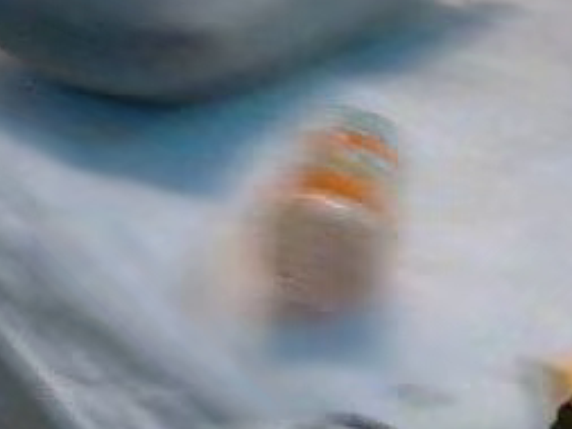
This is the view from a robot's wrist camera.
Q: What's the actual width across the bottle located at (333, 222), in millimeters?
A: approx. 48 mm
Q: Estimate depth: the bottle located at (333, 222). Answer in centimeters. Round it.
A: approx. 36 cm
